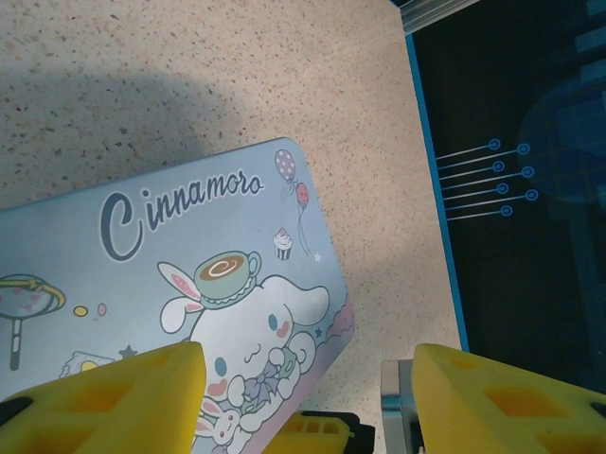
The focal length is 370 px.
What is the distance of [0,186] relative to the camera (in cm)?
16.3

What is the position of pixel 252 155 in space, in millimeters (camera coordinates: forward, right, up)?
(181, -25, 35)

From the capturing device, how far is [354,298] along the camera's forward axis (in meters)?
0.37

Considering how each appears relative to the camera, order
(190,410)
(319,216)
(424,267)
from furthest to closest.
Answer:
1. (424,267)
2. (319,216)
3. (190,410)

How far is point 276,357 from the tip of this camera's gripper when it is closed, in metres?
0.09

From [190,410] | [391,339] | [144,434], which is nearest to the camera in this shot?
[144,434]

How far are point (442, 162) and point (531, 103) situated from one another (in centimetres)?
15.7

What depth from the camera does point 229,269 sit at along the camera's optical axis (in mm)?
161

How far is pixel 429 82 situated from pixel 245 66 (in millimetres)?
464

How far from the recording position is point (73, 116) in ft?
0.63

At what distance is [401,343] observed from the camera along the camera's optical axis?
17.24 inches

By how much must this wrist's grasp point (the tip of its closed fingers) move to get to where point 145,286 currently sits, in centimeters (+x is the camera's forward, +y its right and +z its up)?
(3.8, -5.7, 1.3)

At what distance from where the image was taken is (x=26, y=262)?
10.5cm

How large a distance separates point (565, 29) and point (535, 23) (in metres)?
0.04

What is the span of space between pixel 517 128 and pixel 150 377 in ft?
2.13

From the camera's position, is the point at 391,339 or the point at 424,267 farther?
the point at 424,267

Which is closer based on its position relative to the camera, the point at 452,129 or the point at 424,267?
the point at 424,267

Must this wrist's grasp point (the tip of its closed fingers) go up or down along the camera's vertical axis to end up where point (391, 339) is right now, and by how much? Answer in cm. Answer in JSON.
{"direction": "down", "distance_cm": 9.5}

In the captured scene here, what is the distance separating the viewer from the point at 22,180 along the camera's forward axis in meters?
0.17

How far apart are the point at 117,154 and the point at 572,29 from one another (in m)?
0.63

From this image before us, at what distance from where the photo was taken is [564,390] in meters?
0.07

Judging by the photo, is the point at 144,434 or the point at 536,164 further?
the point at 536,164

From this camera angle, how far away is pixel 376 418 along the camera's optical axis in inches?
14.66

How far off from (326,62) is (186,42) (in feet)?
0.60

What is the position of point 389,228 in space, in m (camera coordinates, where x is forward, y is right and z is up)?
(0.457, 0.107, -0.002)

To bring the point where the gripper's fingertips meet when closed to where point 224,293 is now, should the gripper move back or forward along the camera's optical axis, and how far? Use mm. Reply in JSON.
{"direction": "forward", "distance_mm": 64}

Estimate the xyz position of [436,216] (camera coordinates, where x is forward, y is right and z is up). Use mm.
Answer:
(593, 216, 17)
